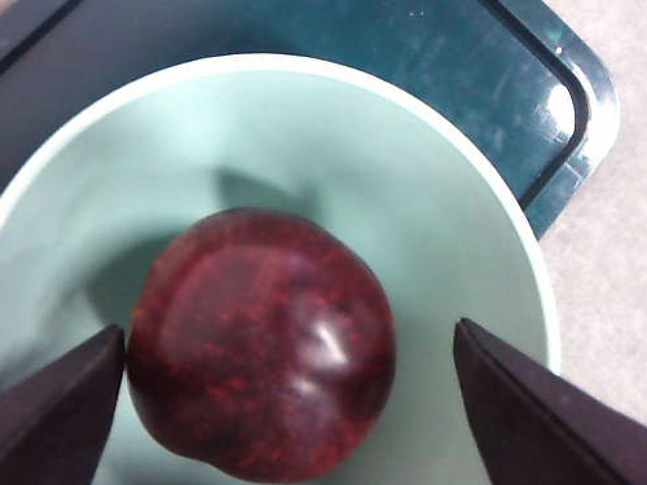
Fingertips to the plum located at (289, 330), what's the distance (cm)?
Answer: ~1.3 centimetres
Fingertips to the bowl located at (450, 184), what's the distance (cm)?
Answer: ~5.1 centimetres
